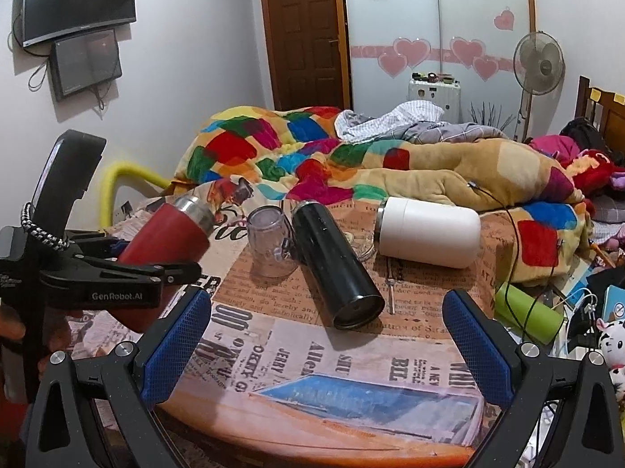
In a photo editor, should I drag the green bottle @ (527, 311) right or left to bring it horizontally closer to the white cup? left
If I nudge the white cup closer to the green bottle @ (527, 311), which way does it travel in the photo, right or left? right
